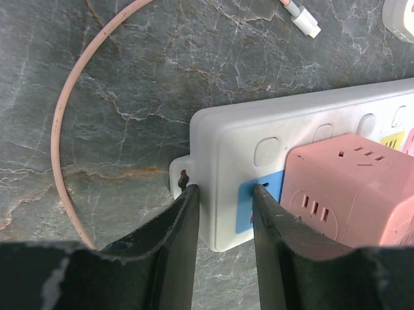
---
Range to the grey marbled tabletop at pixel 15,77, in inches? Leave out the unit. 4.1
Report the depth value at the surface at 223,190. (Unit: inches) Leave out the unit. 5.3
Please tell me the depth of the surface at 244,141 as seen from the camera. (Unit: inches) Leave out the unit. 5.1
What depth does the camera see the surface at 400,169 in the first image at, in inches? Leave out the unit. 5.0
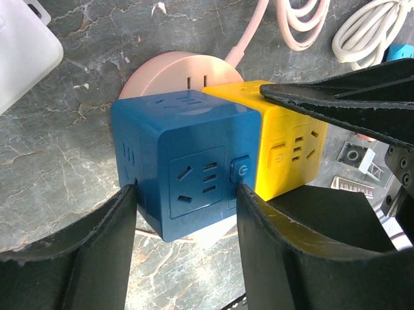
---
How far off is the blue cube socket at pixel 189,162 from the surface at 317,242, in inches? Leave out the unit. 2.5
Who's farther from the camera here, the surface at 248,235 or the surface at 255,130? surface at 255,130
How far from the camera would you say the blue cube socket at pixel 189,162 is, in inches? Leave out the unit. 4.8
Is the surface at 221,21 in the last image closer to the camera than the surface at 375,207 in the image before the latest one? no
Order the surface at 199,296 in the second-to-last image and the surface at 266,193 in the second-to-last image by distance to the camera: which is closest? surface at 266,193 in the second-to-last image
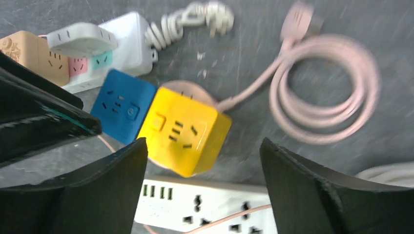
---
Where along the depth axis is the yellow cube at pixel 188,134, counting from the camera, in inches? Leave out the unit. 6.7
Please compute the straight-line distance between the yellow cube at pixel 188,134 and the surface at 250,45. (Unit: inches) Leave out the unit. 5.9
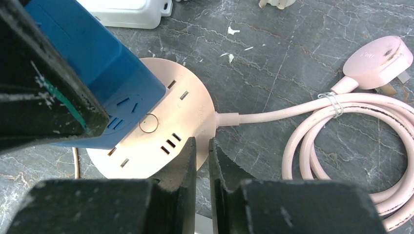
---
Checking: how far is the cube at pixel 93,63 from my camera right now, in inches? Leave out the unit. 3.5
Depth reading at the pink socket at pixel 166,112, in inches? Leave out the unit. 6.2
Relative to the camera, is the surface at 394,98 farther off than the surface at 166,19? no
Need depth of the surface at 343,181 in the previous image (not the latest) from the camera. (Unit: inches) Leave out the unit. 2.8
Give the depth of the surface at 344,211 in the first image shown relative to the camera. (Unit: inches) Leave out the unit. 4.8
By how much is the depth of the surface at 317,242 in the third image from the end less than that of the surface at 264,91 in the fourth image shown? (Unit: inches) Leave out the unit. 4.0
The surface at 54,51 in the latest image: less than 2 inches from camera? no
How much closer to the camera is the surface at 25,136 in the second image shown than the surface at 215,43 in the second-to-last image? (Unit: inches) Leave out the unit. 4.4
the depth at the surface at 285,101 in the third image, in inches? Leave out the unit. 8.8
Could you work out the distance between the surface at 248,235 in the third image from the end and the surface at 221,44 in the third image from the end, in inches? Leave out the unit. 6.3
